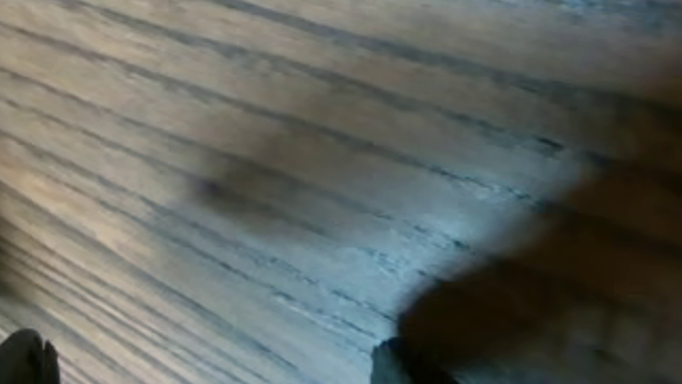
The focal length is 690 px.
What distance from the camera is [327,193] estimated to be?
93 mm

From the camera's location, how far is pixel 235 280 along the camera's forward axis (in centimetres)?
11.0

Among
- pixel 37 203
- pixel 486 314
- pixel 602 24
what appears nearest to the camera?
pixel 602 24

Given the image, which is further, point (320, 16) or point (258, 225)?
point (258, 225)

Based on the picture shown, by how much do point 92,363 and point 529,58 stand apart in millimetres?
112

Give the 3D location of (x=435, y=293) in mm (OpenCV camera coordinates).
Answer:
(12, 13, 94)

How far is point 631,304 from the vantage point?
8.3cm

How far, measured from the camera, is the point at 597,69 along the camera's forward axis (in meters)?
0.071

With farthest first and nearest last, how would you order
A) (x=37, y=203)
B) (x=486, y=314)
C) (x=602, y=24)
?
(x=37, y=203) → (x=486, y=314) → (x=602, y=24)

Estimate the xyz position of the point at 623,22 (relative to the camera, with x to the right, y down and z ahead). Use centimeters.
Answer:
(2.6, -1.6, 6.8)

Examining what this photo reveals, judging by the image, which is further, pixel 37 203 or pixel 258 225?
pixel 37 203

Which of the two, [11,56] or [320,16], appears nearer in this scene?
[320,16]

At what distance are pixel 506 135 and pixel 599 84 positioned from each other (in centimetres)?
1.1

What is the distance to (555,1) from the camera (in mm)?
69

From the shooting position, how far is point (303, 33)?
0.269ft

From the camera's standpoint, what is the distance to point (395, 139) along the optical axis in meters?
0.084

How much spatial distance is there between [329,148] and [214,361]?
2.10 inches

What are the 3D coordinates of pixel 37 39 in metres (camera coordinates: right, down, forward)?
(-0.048, -0.024, 0.103)

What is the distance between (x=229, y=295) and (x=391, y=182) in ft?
0.127

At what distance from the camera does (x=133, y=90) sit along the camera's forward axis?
3.90 inches

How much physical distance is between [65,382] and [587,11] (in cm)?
13.5

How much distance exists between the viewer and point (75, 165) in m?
0.114

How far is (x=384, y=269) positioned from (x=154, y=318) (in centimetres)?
5.1
